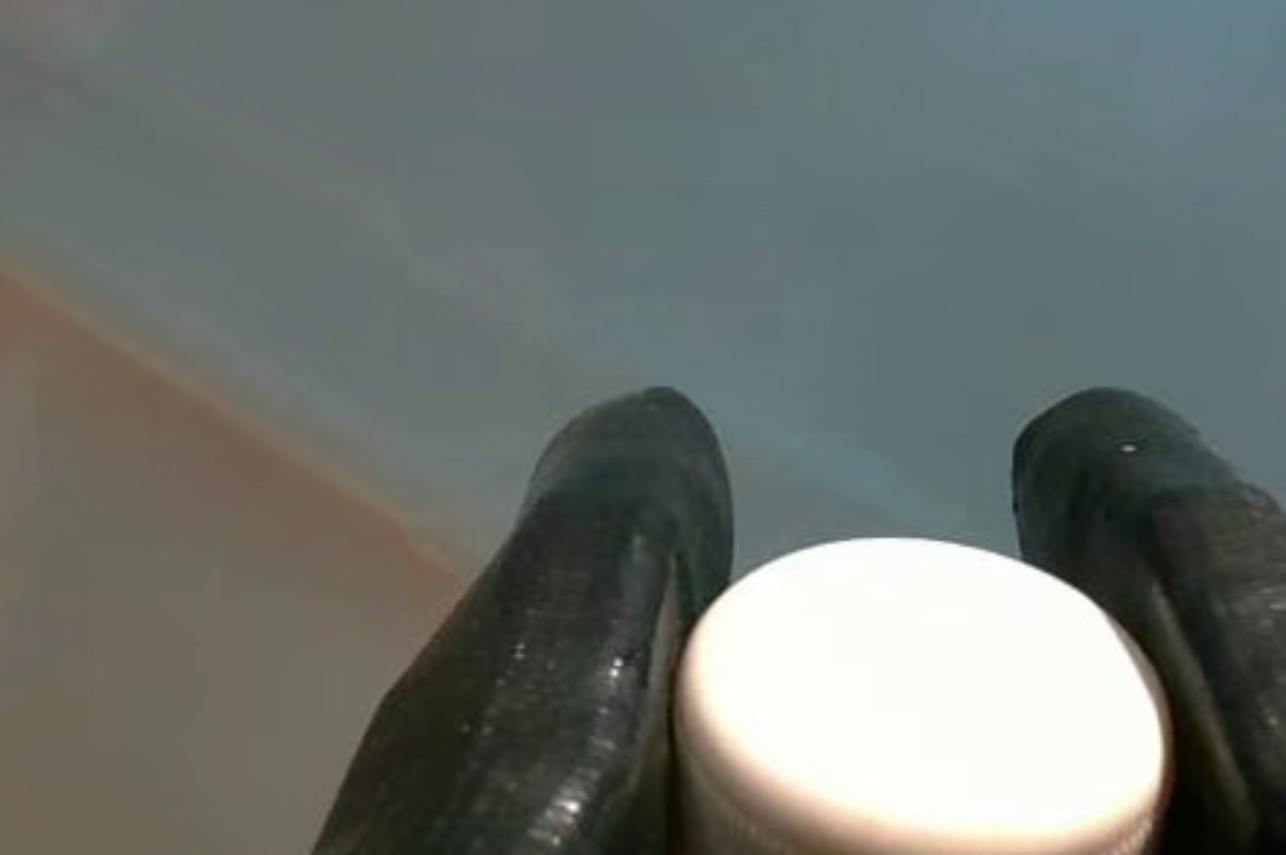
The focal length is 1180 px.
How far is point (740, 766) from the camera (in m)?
0.062
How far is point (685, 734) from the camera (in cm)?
6.4
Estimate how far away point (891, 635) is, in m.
0.069
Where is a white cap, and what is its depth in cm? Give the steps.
Pixel: (917, 751)
Edge pixels: (679, 808), (1159, 819)
Span in the image = √((1159 − 679)² + (819 − 808)²) = 480 px
True span ≈ 2.6 cm
Depth = focal length × true span ÷ span in the image = 1180 × 2.6 ÷ 480 = 6.4 cm
